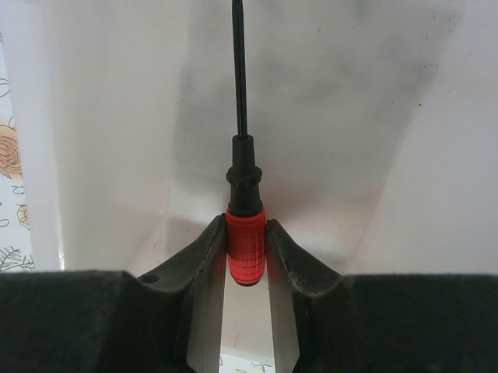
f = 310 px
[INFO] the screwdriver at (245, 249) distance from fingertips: 14 mm
